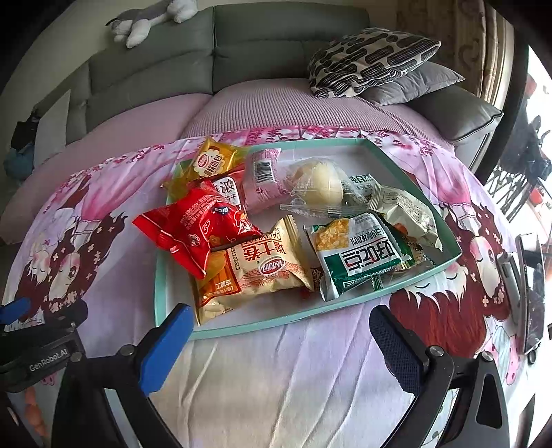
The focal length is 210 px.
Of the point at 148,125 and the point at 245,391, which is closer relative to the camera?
the point at 245,391

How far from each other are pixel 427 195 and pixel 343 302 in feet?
0.743

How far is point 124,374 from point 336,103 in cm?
59.0

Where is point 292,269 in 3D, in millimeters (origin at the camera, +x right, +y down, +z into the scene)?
(9, 19, 151)

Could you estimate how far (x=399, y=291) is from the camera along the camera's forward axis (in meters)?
0.170

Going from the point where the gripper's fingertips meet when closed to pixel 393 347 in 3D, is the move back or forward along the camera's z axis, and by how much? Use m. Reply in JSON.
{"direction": "back", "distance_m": 0.053}

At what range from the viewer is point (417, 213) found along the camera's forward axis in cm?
17.0

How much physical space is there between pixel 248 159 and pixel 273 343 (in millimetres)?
196

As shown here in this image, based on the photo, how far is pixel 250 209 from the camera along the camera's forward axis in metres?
0.210

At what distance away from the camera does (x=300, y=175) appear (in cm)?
20.9

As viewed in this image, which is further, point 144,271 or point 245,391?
point 144,271

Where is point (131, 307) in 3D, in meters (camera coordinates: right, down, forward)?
(-0.148, 0.064, 0.168)

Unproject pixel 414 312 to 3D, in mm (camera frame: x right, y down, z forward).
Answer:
(121, 62, 156)

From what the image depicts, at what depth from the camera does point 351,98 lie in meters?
0.459

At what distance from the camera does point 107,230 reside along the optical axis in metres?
0.227

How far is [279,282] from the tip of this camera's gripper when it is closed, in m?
0.026

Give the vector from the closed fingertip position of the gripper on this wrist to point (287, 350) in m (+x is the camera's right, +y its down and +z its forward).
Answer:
(0.005, 0.046, 0.019)

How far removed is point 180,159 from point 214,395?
338 mm

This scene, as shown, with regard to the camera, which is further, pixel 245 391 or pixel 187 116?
pixel 187 116

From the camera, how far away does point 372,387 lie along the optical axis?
12.5 cm

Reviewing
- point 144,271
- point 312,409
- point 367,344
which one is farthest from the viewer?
point 144,271

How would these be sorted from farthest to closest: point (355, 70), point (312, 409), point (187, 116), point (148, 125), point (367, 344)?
point (187, 116) → point (148, 125) → point (355, 70) → point (367, 344) → point (312, 409)

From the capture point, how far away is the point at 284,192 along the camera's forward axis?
0.666 ft

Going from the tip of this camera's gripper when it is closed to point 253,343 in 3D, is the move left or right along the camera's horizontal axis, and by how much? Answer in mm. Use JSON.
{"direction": "left", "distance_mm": 22}

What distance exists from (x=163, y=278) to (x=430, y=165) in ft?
1.457

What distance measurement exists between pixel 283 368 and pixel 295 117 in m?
0.448

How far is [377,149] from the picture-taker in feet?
0.898
